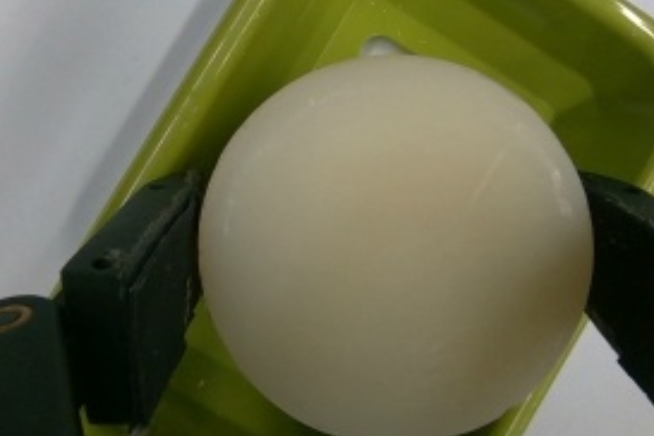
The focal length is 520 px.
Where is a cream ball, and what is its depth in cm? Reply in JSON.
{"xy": [398, 245], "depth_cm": 7.5}
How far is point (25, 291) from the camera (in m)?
0.128
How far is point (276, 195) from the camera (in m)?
0.075
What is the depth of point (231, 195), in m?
0.077
